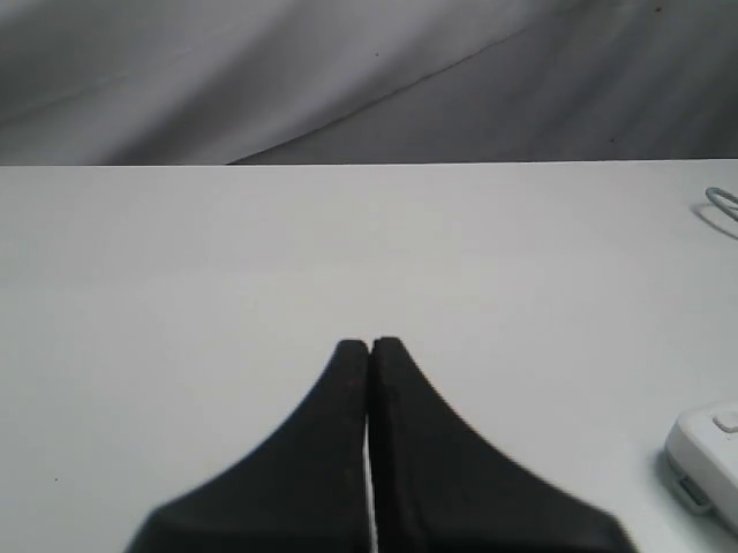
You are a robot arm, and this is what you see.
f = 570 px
**Question:** From the wrist camera view, how far is the point at pixel [706, 452] from the fingertips? Measure in millimeters. Answer in JSON.
**Answer:** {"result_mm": 261}

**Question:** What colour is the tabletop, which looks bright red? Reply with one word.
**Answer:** White

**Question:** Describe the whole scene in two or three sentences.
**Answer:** A mostly empty, pale tabletop stretches out in front of a grey fabric-like backdrop. Two dark gripper fingers point forward from the bottom of the view, close together. At the right edge, part of a white object with rounded corners and part of a thin grey loop are visible.

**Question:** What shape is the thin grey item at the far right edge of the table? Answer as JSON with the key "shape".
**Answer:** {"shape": "loop"}

